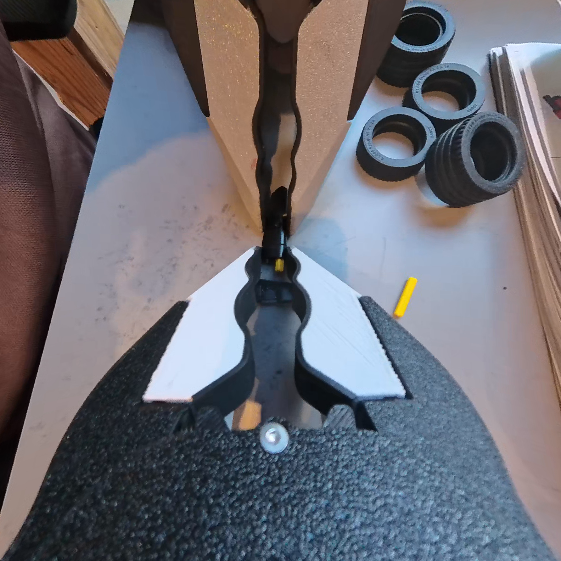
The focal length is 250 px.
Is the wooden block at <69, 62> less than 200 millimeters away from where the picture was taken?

no

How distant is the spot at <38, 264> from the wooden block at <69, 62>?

735 millimeters

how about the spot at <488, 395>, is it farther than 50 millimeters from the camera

yes

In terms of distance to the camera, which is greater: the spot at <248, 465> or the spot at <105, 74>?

the spot at <105, 74>

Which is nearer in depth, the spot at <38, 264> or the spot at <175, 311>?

the spot at <175, 311>

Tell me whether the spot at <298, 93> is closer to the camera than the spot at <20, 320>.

yes

